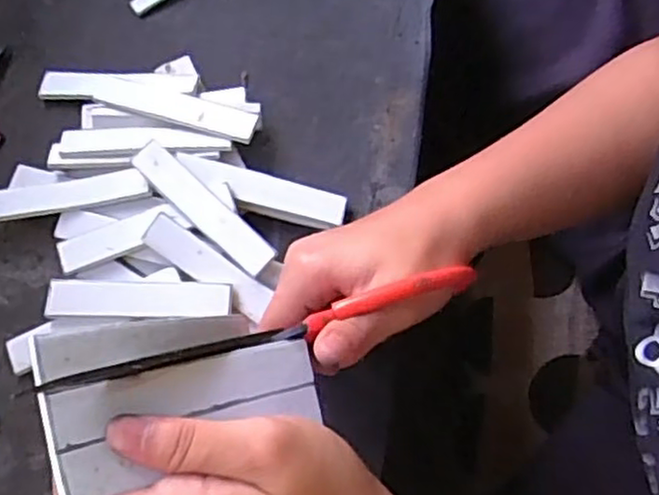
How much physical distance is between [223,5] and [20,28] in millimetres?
145

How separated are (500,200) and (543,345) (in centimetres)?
27.3

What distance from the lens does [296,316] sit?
0.326 metres

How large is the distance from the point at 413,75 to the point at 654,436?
264 millimetres

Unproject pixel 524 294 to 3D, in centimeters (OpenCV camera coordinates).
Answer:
(16.8, 4.1, 59.2)

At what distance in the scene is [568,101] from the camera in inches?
15.33

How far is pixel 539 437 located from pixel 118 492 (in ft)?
1.276

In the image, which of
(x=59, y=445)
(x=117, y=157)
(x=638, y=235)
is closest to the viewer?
(x=59, y=445)

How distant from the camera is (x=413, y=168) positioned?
43.8cm

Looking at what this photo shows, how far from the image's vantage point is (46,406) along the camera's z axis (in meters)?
0.233

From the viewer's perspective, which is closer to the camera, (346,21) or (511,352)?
(346,21)

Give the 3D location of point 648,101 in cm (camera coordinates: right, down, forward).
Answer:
(16.8, -7.7, 36.1)

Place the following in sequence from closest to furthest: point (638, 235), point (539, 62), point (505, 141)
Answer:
1. point (638, 235)
2. point (505, 141)
3. point (539, 62)

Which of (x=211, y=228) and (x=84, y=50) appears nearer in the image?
(x=211, y=228)

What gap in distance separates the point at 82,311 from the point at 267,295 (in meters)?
0.106

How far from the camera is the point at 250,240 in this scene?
396mm

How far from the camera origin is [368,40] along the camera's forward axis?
18.71 inches

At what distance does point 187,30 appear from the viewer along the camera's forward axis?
0.478 metres

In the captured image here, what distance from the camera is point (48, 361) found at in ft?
0.788

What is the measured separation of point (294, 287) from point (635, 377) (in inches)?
6.90

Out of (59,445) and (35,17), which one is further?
(35,17)

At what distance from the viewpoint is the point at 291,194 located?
1.378 ft

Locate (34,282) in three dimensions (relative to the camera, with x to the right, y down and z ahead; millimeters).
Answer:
(-180, 21, 417)
